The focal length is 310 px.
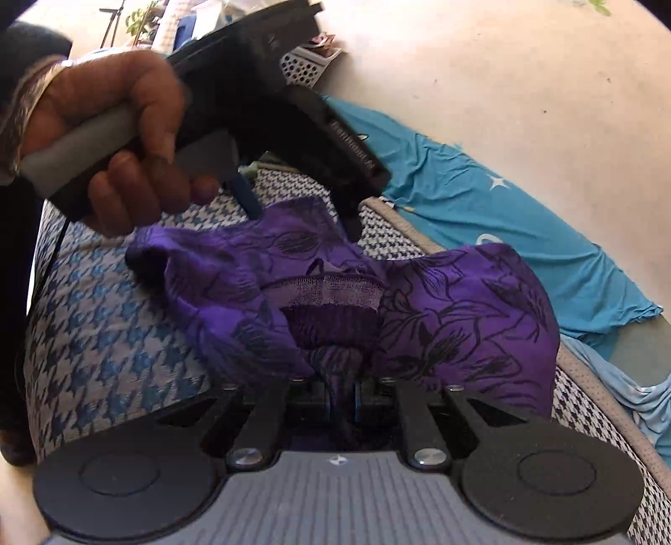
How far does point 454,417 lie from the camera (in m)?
0.07

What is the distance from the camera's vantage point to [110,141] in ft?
0.33

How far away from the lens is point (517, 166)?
1.639ft

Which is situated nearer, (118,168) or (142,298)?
(118,168)

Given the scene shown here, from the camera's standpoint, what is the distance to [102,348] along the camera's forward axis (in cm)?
15.2

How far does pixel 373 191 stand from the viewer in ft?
0.57

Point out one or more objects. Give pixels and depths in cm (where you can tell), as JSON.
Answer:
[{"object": "checked mattress", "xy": [97, 335], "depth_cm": 15.6}, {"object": "blue sheet", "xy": [524, 234], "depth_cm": 43.3}, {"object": "white basket", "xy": [308, 63], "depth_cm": 70.7}, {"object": "purple floral garment", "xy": [453, 318]}]

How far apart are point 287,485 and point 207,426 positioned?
0.03 m

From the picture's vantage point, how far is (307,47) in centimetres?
66.2

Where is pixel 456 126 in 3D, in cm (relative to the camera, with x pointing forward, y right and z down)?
(57.3, 25.7, -35.4)

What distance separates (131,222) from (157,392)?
94 millimetres

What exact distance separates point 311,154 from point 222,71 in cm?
7.1

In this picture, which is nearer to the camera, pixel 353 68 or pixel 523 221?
pixel 523 221

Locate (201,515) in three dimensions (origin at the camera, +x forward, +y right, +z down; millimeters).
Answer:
(38, -22, 37)

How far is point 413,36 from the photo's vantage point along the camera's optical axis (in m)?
0.58

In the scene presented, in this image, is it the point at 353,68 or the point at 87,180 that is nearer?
the point at 87,180

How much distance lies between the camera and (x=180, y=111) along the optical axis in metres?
0.11

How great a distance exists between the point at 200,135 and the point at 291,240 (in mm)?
178
